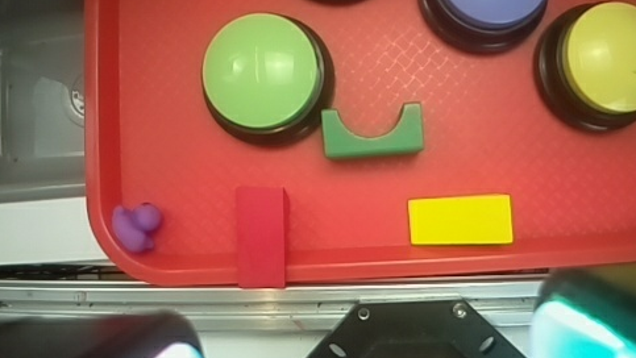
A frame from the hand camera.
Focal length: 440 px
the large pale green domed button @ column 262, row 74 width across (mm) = 74
